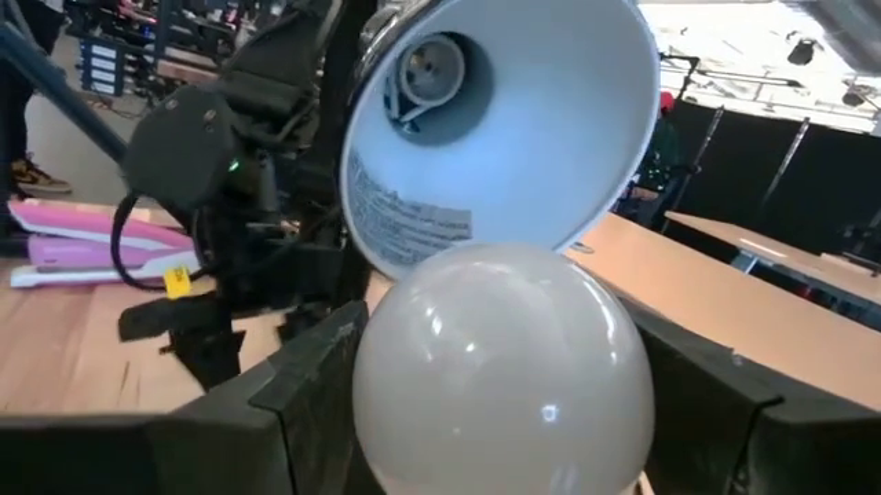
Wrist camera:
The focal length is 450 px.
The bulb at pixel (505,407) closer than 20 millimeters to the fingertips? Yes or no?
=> No.
